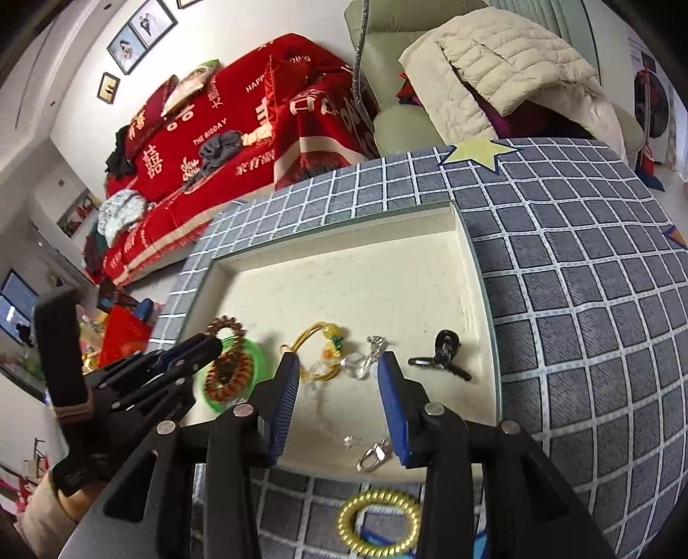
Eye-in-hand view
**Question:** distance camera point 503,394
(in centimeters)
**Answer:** 13.8 cm.

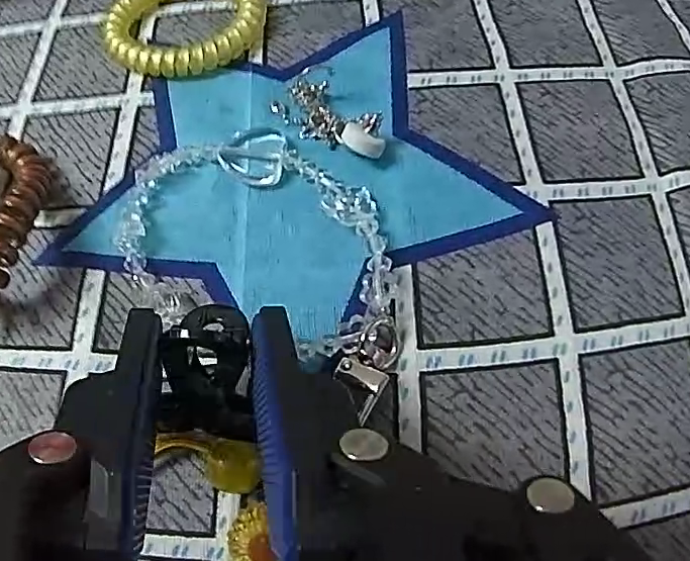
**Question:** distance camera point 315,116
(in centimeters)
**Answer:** 17.3 cm.

